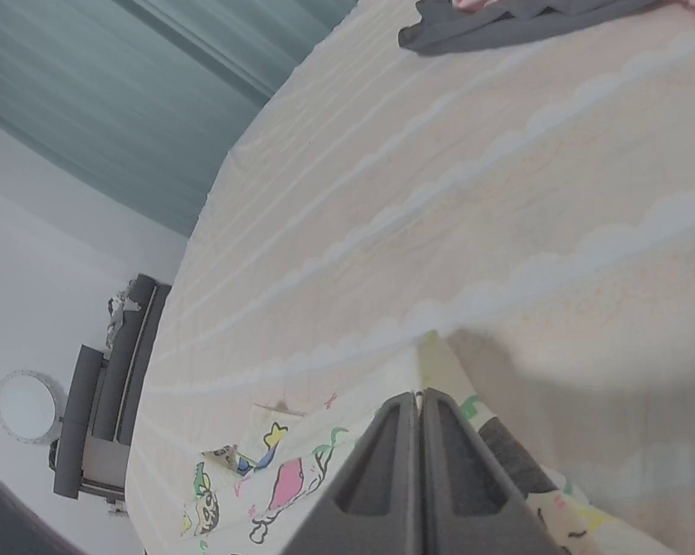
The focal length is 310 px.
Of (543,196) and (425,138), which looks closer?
(543,196)

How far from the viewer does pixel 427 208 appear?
6.79 inches

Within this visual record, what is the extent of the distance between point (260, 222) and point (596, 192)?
1.355 ft

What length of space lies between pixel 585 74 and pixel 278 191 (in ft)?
1.274

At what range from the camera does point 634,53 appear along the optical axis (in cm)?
8.6

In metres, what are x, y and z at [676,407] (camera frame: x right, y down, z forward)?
(0.092, 0.043, 0.056)

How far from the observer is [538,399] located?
0.306 feet

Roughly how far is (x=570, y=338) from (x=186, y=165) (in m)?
2.218

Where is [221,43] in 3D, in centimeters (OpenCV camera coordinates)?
(-64.8, -106.1, 119.4)

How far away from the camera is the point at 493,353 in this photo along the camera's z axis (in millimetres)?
113

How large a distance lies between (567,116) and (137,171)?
248.5 cm

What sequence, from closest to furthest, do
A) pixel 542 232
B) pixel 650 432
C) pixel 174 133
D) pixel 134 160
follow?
pixel 650 432
pixel 542 232
pixel 174 133
pixel 134 160

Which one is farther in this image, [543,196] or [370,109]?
[370,109]

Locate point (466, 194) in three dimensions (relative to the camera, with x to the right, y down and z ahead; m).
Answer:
(0.062, -0.043, 0.152)

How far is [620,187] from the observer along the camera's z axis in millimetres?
86

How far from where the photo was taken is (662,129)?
0.242ft

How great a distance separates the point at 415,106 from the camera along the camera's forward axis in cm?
22.7

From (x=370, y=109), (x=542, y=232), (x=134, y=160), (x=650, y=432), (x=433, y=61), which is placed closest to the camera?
(x=650, y=432)

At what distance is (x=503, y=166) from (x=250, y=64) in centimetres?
159.7

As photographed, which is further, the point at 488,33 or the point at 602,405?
the point at 488,33

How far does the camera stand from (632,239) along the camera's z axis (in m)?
0.079

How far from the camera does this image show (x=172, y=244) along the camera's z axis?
97.45 inches

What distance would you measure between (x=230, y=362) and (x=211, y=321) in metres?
0.141
